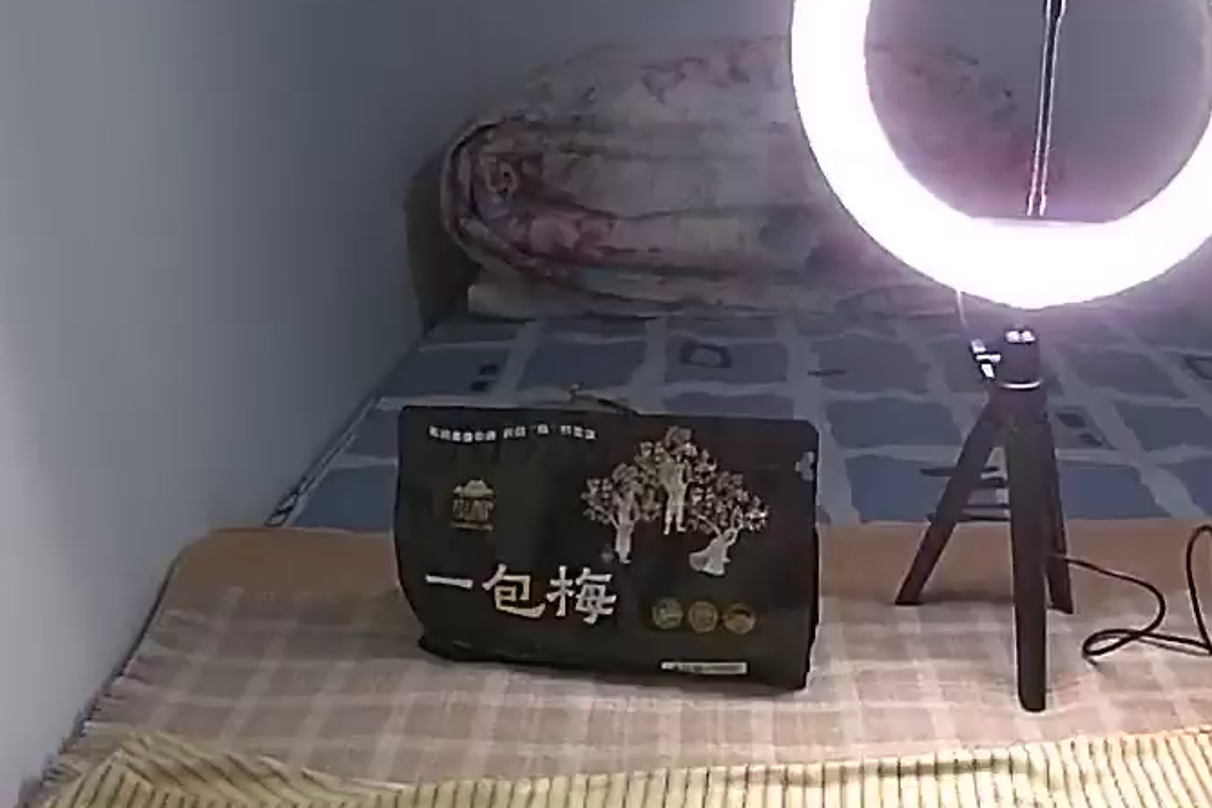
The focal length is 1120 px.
For the black printed bag, is its width over 30cm?
Options: No | Yes
No
please estimate depth for the black printed bag
Options: 60.6cm | 28.1cm
60.6cm
How far from the tripod at (x=1015, y=423) is the black printed bag at (x=582, y=537)?
Options: 24.4cm | 70.9cm | 41.6cm
24.4cm
